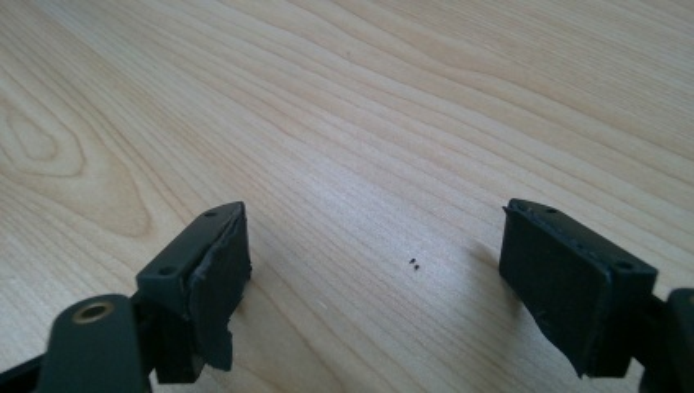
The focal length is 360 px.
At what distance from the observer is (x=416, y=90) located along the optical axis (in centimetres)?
14.0

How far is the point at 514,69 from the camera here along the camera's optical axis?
14.6 cm

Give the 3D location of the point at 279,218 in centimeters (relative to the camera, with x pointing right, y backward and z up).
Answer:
(-2.1, -11.2, -0.7)

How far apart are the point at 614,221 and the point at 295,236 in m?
0.10

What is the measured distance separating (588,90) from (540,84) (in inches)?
0.72

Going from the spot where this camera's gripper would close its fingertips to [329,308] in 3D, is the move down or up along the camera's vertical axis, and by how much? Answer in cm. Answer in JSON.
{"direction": "down", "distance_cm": 2.4}

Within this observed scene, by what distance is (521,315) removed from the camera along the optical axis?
0.10m

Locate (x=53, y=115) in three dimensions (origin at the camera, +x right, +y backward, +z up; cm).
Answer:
(-11.0, -13.3, 3.0)

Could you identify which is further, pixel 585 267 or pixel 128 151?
pixel 128 151

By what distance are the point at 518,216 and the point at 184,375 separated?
7.6 centimetres

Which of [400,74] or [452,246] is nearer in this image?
[452,246]

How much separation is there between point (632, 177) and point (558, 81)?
0.05 m

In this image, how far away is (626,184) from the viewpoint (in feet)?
0.39

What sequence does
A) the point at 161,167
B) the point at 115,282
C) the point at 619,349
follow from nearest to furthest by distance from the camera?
the point at 619,349 < the point at 115,282 < the point at 161,167

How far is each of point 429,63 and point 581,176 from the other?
0.236 feet

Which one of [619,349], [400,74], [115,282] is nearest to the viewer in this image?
[619,349]

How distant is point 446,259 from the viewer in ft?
0.35

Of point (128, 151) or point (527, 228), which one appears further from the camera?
point (128, 151)

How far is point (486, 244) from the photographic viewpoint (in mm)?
108

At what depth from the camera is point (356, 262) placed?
105 millimetres

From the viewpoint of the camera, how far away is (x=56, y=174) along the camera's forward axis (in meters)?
0.12

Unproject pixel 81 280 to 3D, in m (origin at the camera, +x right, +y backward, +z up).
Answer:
(-0.076, -0.102, -0.024)

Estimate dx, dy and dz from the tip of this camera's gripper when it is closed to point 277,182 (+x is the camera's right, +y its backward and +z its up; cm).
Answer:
(-3.2, -0.7, 1.1)

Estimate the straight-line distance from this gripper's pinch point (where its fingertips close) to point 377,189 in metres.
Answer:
0.01

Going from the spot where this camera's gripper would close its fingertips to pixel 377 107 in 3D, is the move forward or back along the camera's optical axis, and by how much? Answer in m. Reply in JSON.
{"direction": "forward", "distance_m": 0.024}

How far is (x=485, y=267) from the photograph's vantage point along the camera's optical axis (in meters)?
0.10

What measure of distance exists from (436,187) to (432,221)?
0.043 ft
